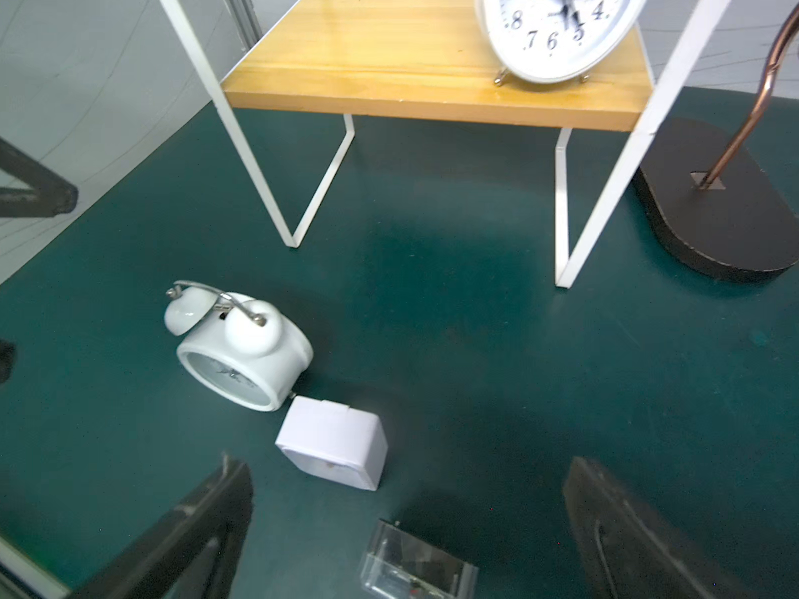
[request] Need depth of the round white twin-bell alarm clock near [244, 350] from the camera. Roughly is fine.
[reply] approximately 22 centimetres
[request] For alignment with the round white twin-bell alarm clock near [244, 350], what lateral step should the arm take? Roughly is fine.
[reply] 11 centimetres left
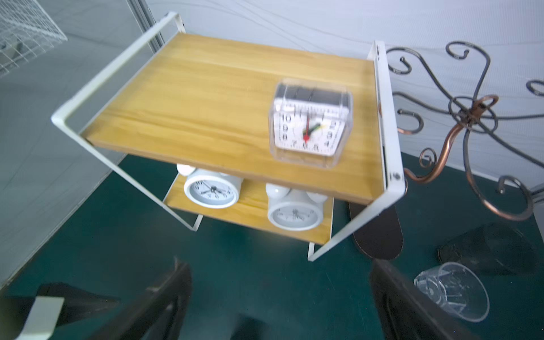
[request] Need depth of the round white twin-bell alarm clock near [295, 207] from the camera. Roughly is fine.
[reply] approximately 27 centimetres
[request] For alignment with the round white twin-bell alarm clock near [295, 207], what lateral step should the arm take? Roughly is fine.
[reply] 2 centimetres right
